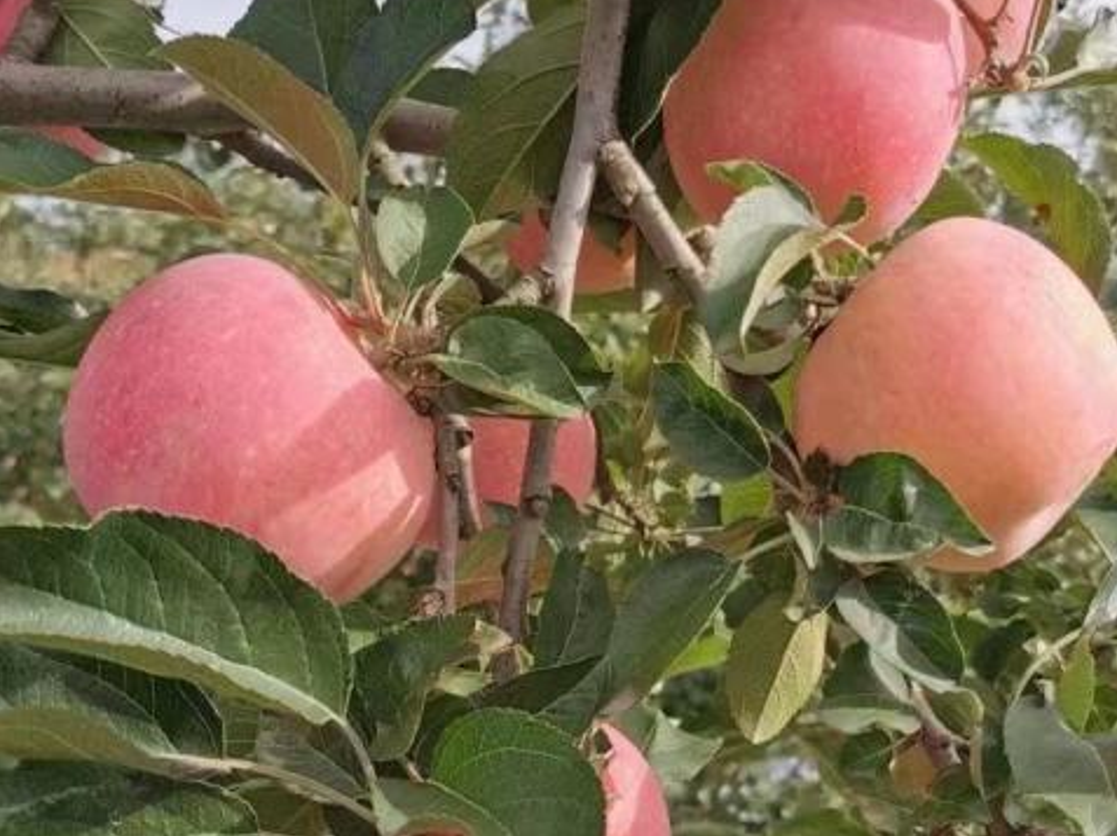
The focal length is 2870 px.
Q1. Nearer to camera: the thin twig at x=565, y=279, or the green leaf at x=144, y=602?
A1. That would be the green leaf.

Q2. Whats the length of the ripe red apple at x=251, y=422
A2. I'd put the ripe red apple at x=251, y=422 at 8.6 cm.

